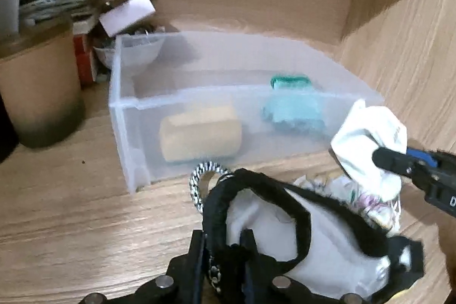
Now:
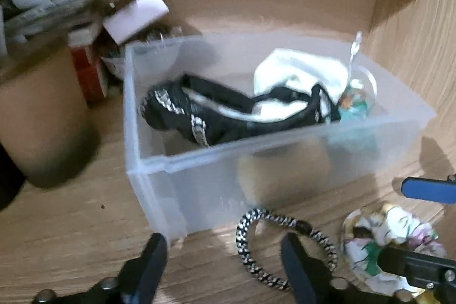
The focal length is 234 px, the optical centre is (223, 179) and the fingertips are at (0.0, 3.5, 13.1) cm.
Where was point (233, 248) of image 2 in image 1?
[187, 196]
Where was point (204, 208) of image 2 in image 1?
[164, 153]
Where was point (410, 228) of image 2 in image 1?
[355, 193]
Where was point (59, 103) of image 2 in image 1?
[59, 76]
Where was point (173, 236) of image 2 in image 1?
[139, 181]
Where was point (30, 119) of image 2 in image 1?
[33, 85]
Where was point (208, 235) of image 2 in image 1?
[168, 184]
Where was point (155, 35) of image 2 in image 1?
[142, 31]
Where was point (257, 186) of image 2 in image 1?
[208, 136]
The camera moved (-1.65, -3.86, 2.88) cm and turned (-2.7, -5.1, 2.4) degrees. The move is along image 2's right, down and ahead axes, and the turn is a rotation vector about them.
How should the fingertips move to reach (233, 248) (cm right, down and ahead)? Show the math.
Same point in image 1: (187, 196)
Lens distortion: small
Without the rotation = (187, 196) rotated by (2.7, 5.1, -2.4) degrees = (209, 186)
Shift in y = 186 - 248 = -62 px
Pixels from centre = 186 - 179 = 7 px
Depth = (focal length × move down - pixels from centre × move ahead) / shift = (234 × (-3.86) - 7 × 2.88) / (-62) = (-903.24 - 20.16) / (-62) = -923.4 / (-62) = 14.9 cm
Right of the camera = (x - centre x) × depth / focal length = (233 - 223) × 14.9 / 234 = 0.6 cm
Down from the camera = (y - centre y) × depth / focal length = (248 - 179) × 14.9 / 234 = 4.4 cm
Offset = (right, down, depth) - fingertips = (0.6, 4.4, 14.9) - (0.0, 3.5, 13.1) = (0.6, 0.9, 1.8) cm
Between the fingers? maybe
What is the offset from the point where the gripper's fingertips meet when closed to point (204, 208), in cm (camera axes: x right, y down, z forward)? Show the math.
Same point in image 1: (164, 153)
Lens distortion: small
Without the rotation = (164, 153) rotated by (2.7, 5.1, -2.4) degrees = (184, 144)
Shift in y = 144 - 208 = -64 px
Pixels from centre = 144 - 179 = -35 px
Depth = (focal length × move down - pixels from centre × move ahead) / shift = (234 × (-3.86) - (-35) × 2.88) / (-64) = (-903.24 - (-100.8)) / (-64) = -802.44 / (-64) = 12.5 cm
Right of the camera = (x - centre x) × depth / focal length = (204 - 223) × 12.5 / 234 = -1.0 cm
Down from the camera = (y - centre y) × depth / focal length = (208 - 179) × 12.5 / 234 = 1.5 cm
Offset = (right, down, depth) - fingertips = (-1.0, 1.5, 12.5) - (0.0, 3.5, 13.1) = (-1.0, -2.0, -0.6) cm
Between the fingers? no
